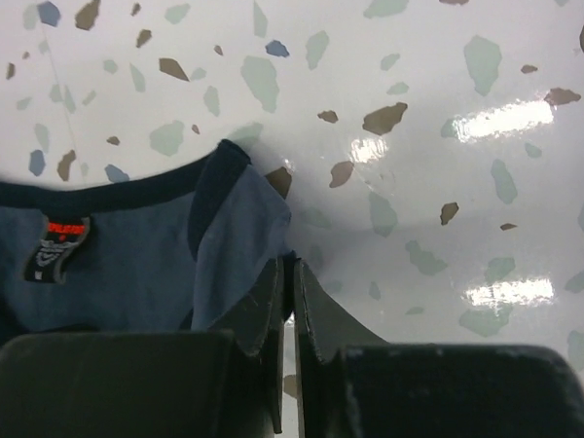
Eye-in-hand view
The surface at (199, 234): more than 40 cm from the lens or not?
no
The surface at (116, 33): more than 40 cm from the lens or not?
no
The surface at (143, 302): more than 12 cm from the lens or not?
yes
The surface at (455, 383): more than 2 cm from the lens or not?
yes
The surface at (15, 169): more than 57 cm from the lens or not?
no
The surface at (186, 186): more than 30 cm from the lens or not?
no
